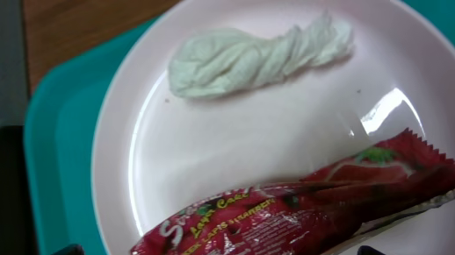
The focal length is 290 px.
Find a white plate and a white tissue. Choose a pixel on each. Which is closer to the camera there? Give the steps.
White plate: pixel (181, 149), depth ≈ 16.2 cm
White tissue: pixel (226, 61), depth ≈ 14.0 cm
Comparison: 14.0 < 16.2
Closer to the camera: white tissue
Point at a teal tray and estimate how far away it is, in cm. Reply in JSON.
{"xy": [68, 96], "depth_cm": 21.0}
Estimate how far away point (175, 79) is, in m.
0.149
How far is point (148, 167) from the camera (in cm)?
16.9
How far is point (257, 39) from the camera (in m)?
0.135
